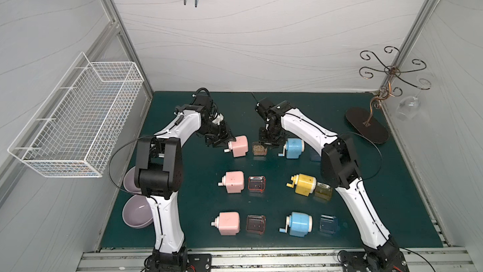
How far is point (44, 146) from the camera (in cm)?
60.7
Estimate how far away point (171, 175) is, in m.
0.542
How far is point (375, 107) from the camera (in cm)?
100.3
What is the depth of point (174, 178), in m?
0.546
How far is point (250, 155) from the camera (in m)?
1.016
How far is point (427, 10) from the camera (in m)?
0.917
